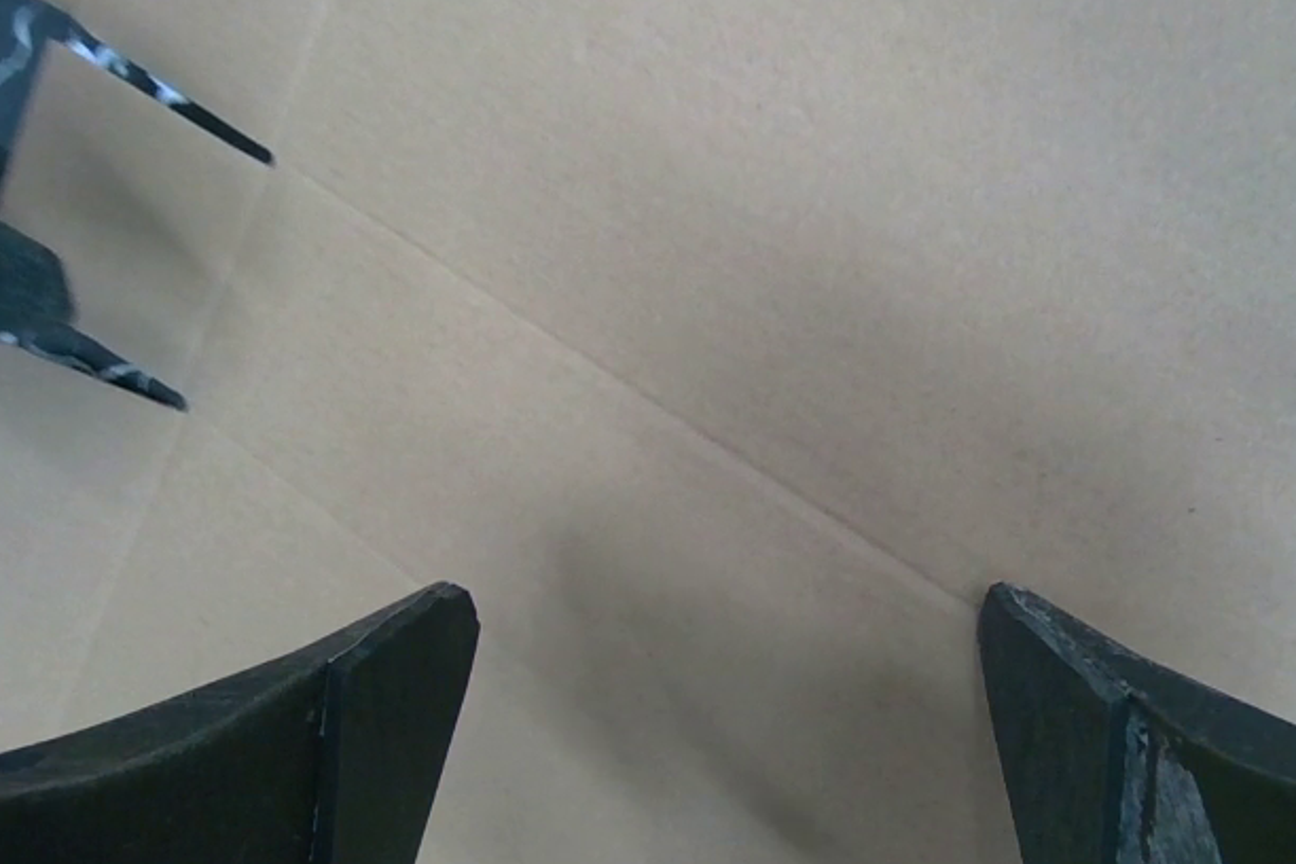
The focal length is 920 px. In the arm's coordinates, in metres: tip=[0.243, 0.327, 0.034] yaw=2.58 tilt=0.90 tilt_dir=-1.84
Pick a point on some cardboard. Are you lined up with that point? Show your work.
Cardboard: pixel (750, 310)
Going straight down, the gripper lands at: (756, 593)
Offset right in the image ≈ 0.000 m
Offset up in the image ≈ 0.051 m
Image right, in the arm's axes = (cos(yaw), sin(yaw)) = (cos(2.58), sin(2.58)) = (-0.846, 0.533)
Image up, in the arm's axes = (-sin(yaw), cos(yaw)) = (-0.533, -0.846)
Move = offset right × image right + offset up × image up = 0.000 × (-0.846, 0.533) + 0.051 × (-0.533, -0.846) = (-0.027, -0.043) m
Goal = tip + move = (0.243, 0.327) + (-0.027, -0.043) = (0.216, 0.284) m
Length of the move = √((-0.027)² + (-0.043)²) = 0.051 m
Lined up (within 0.02 m)? 0.051 ≥ 0.02, so no
